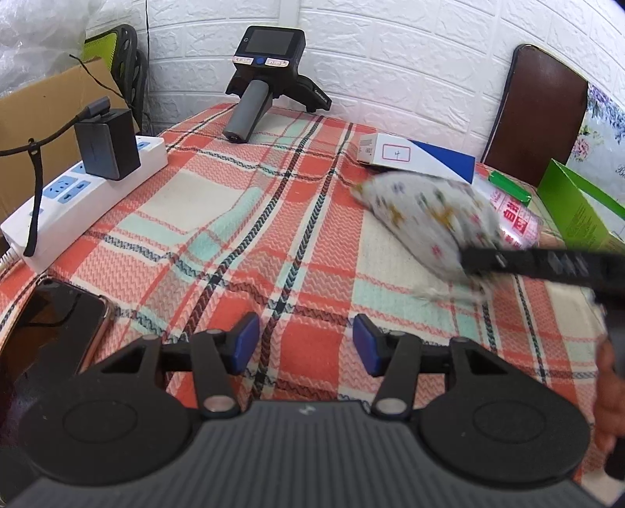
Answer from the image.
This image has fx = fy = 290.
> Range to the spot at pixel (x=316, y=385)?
5.4 in
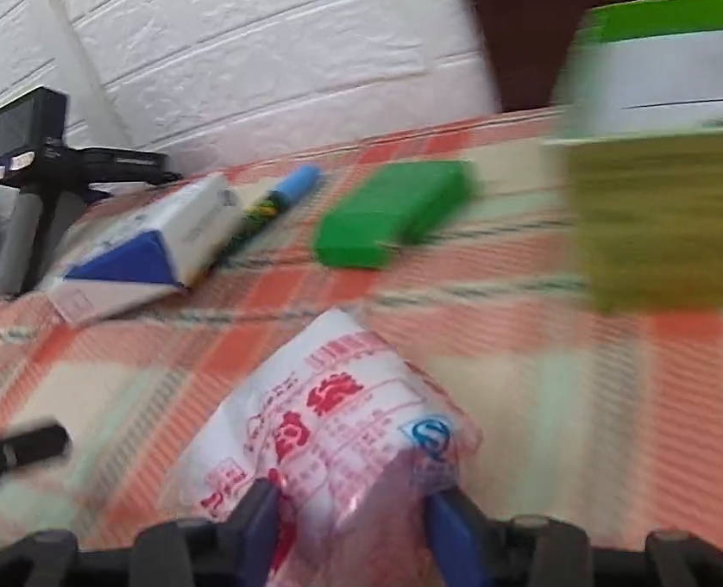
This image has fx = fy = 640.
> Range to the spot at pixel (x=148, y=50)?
21.2 in
